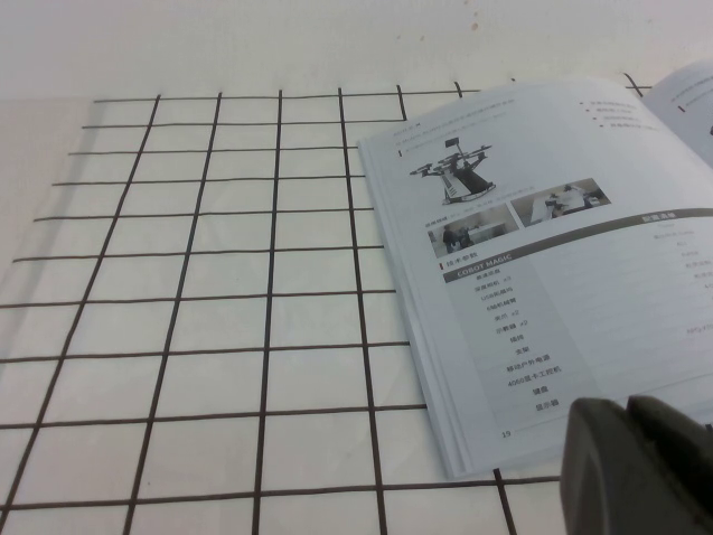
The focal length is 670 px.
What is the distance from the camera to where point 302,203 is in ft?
1.49

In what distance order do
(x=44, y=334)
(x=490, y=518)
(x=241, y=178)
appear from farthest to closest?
1. (x=241, y=178)
2. (x=44, y=334)
3. (x=490, y=518)

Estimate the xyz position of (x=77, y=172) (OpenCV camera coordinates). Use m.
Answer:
(-0.198, -0.067, 0.484)

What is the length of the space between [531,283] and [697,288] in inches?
2.99

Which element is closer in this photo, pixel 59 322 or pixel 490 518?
pixel 490 518

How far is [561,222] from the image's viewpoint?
373 millimetres

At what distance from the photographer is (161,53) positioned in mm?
557

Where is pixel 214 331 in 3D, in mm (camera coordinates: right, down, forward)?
(-76, 35, 362)

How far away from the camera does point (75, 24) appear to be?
536 millimetres

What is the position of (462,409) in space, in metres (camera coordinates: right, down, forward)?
(0.050, 0.066, 0.316)

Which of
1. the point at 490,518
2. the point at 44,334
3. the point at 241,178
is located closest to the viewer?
the point at 490,518

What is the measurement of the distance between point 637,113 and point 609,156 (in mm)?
64

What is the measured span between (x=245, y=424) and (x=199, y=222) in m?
0.17

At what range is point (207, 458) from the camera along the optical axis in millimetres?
303

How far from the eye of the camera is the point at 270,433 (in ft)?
1.02

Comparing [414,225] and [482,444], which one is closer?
[482,444]

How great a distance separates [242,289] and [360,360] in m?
0.09

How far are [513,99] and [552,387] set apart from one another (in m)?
0.25

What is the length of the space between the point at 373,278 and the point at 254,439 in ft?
0.41

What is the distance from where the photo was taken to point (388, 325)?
1.192 feet

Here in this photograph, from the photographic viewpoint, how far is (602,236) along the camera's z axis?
356 millimetres

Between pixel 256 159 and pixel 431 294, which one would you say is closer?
pixel 431 294

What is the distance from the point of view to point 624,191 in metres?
0.38
